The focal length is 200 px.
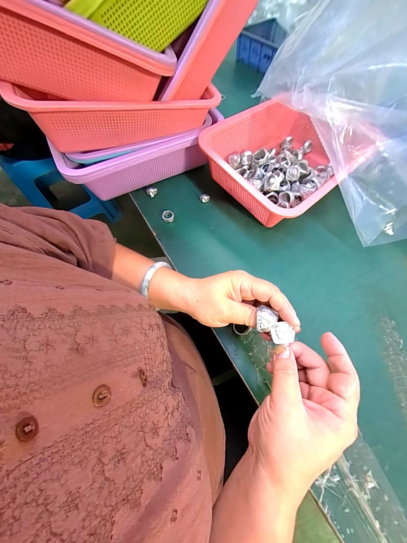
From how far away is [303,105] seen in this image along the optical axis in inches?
12.22

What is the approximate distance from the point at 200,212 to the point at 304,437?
13.92 inches

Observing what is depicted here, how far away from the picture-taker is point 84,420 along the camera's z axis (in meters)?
0.139

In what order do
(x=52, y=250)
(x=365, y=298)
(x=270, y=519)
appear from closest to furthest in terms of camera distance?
(x=270, y=519) < (x=52, y=250) < (x=365, y=298)

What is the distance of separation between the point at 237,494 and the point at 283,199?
0.382 meters

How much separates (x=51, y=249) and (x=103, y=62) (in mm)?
223

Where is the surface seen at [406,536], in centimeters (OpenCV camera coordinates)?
(20.3, 26.6, 20.1)

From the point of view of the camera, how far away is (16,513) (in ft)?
0.331

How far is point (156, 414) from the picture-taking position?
0.169 m

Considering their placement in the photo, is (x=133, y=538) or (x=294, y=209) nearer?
(x=133, y=538)

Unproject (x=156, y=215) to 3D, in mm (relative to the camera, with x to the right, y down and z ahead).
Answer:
(-90, -108, 386)

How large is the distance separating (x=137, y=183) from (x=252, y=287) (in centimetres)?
32.0

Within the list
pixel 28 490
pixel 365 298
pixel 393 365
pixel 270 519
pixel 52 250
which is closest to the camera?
pixel 28 490

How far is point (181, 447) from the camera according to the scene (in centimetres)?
17.2

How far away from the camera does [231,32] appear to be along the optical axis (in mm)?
308

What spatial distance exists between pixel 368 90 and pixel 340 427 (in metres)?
0.524

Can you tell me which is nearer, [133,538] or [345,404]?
[133,538]

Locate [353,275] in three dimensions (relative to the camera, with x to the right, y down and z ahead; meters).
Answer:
(0.250, 0.006, 0.335)

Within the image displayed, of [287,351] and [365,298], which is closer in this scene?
[287,351]

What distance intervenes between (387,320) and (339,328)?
2.96 inches

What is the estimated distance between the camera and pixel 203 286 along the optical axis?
222 millimetres

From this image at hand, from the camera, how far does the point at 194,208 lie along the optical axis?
0.400m

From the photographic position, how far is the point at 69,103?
0.816 feet
